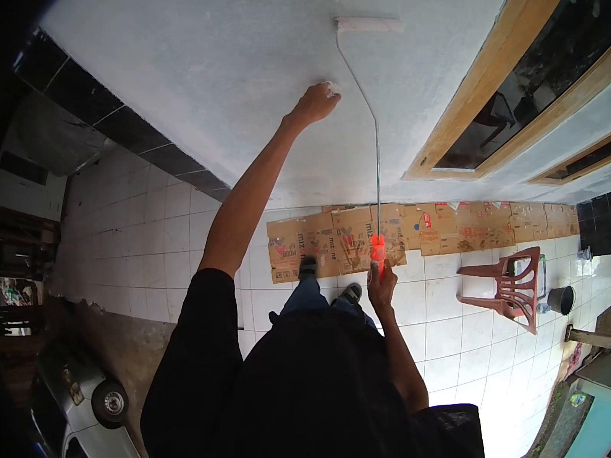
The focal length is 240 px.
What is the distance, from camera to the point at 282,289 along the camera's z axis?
5.102ft

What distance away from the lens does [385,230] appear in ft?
4.938

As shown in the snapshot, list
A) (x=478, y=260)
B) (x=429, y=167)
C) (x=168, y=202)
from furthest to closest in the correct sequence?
(x=168, y=202) > (x=478, y=260) > (x=429, y=167)

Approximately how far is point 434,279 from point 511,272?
22.33 inches

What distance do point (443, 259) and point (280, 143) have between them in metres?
1.496

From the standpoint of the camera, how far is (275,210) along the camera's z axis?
164.9 cm

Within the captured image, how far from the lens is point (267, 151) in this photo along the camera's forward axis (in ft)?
1.204

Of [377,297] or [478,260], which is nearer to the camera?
[377,297]

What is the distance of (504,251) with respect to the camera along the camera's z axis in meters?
1.344

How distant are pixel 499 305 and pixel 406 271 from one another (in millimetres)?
679

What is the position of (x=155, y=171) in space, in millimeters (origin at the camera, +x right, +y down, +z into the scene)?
(-1554, -587, 2010)

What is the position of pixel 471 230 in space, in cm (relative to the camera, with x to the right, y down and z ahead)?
(121.0, 0.2, 141.1)

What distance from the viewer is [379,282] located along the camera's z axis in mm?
496

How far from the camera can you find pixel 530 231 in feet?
4.267

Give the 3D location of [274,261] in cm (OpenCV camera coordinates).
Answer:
(-21.0, 22.2, 159.0)

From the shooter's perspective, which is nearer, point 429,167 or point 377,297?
point 377,297

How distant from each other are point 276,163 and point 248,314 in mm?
1457

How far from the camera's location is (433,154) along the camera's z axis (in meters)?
0.792

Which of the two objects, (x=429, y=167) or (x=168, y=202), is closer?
(x=429, y=167)

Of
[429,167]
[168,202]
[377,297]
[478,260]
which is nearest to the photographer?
[377,297]

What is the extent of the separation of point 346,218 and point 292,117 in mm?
1224

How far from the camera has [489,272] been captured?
106.7cm

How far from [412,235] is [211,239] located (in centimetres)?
144.7
